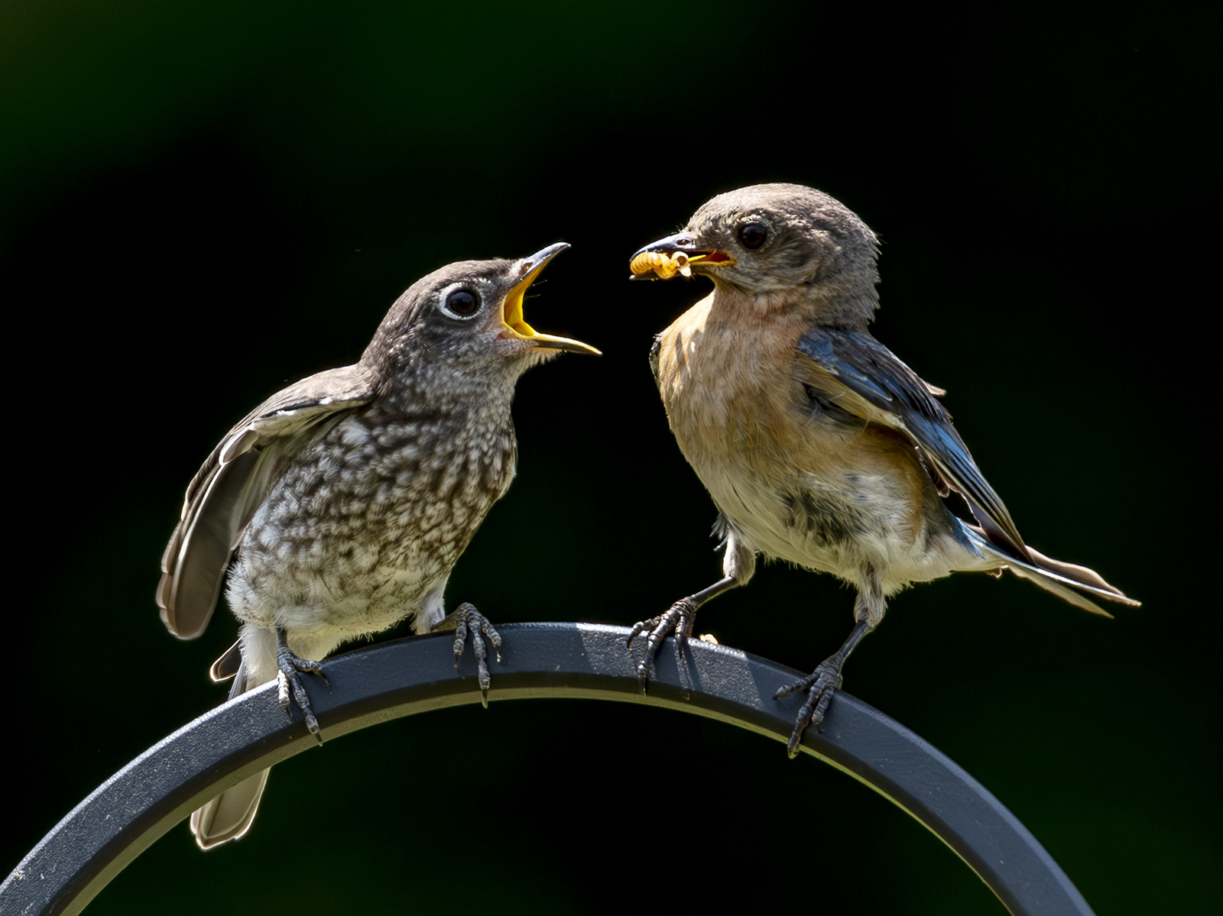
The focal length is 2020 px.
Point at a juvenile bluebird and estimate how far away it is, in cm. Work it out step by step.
Position in the image: (358, 493)
Opposite edges: (191, 826), (562, 244)
Apparent span = sqrt((562 - 191)**2 + (826 - 244)**2) = 690 px
Real span ~ 12.0 cm
Distance = focal length * real span / apparent span = 2020 * 12.0 / 690 = 35.1 cm
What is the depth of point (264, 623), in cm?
35.0
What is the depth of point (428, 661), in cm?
30.4
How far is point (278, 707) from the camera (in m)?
0.303
